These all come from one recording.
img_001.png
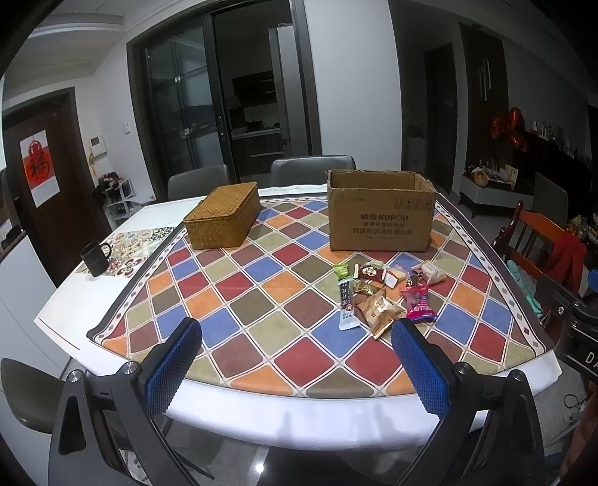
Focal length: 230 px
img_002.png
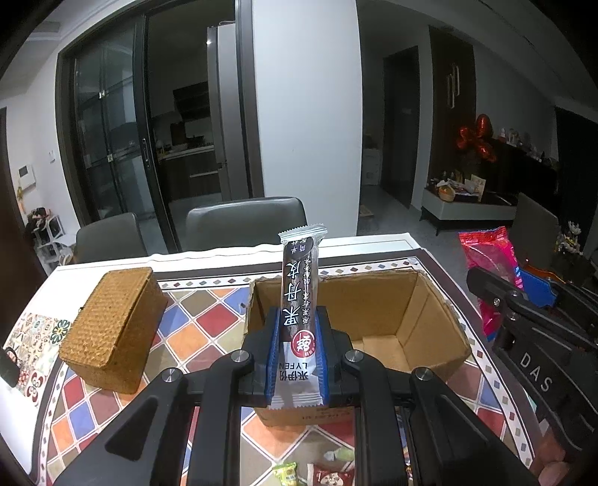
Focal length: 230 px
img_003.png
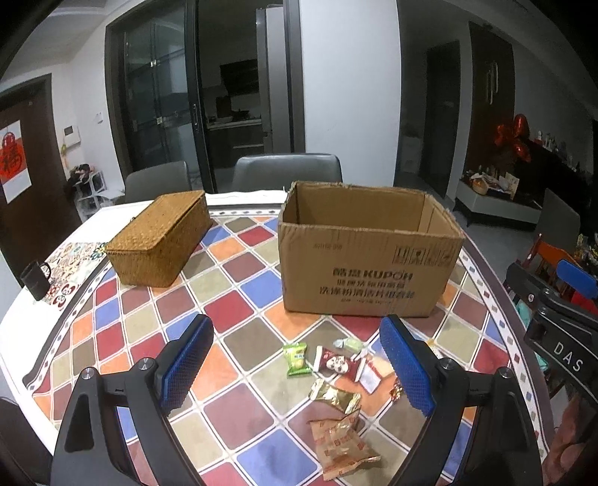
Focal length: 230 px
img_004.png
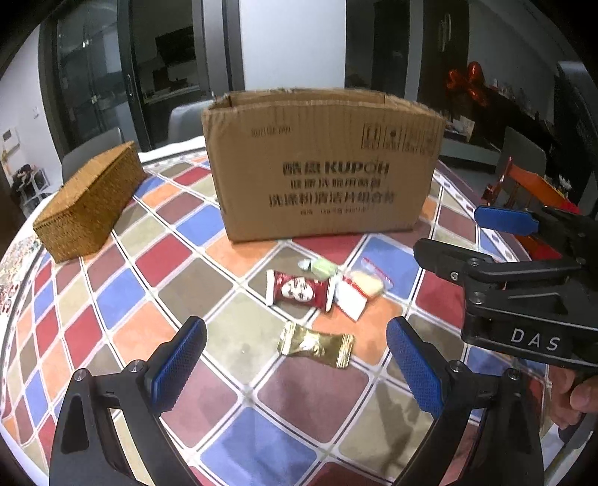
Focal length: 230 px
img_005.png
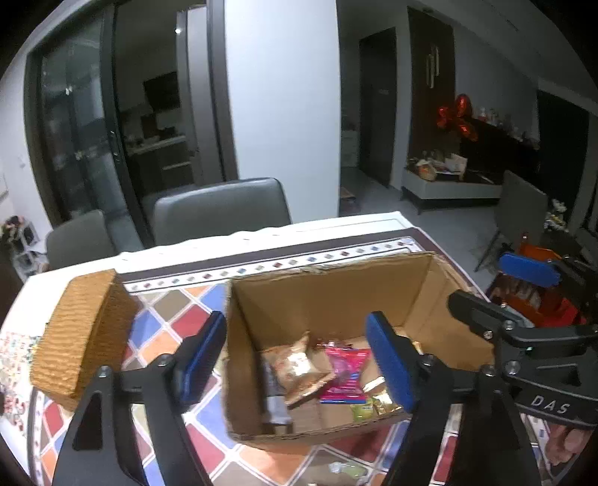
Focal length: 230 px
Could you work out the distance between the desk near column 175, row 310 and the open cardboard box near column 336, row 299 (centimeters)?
29.6
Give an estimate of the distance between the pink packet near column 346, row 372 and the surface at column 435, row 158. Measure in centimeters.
257.6
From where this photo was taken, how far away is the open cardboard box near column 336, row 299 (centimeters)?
25.2
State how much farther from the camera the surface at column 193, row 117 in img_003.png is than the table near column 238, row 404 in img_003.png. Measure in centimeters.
107.1
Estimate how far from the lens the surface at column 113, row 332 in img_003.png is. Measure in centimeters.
30.0
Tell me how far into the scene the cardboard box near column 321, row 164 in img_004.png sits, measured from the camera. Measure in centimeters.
19.7
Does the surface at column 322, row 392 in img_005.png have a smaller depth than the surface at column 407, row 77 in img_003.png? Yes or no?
Yes.
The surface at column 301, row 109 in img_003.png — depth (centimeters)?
118.2
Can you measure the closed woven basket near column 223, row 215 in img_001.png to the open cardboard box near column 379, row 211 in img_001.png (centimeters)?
36.8
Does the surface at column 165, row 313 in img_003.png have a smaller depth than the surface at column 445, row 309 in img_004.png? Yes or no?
No.
